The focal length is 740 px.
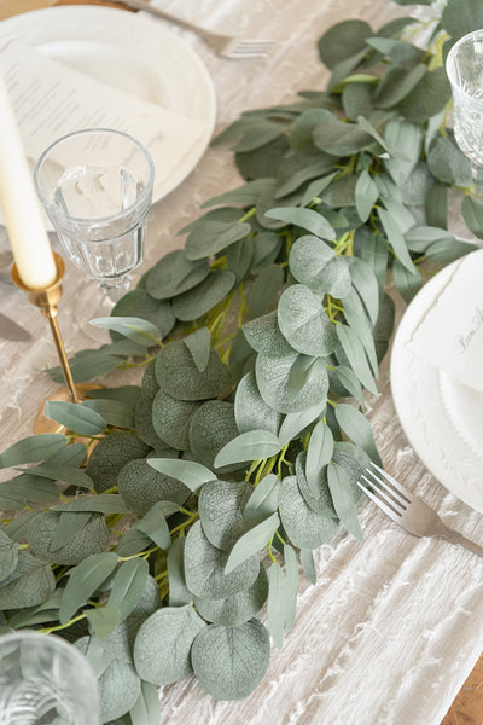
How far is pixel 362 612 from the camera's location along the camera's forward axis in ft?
1.66

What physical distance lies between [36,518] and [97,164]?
28cm

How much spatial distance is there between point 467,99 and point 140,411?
1.13ft

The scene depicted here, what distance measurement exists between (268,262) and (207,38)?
0.37m

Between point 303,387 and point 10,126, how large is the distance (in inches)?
9.4

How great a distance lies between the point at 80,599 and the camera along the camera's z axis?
43 cm

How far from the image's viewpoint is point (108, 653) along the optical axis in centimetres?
43

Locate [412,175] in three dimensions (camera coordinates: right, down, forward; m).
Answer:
(0.16, -0.17, 0.68)

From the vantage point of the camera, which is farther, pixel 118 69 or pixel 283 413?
pixel 118 69

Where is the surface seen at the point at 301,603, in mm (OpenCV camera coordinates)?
(41, 166, 509)

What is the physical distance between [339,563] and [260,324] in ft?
0.59

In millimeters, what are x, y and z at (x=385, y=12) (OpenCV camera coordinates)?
(169, -410, 870)

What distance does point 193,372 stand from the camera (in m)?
0.53

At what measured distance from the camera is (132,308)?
2.02 ft

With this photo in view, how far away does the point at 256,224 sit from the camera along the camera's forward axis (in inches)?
25.8

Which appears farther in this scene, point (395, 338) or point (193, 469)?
point (395, 338)

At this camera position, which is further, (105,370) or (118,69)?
(118,69)

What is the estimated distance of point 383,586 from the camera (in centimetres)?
52

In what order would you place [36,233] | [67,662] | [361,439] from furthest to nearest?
[361,439]
[36,233]
[67,662]

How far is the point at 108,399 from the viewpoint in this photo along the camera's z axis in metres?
0.58

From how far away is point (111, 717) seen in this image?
16.6 inches

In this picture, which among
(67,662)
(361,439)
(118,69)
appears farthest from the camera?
(118,69)

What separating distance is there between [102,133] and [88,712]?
403 millimetres
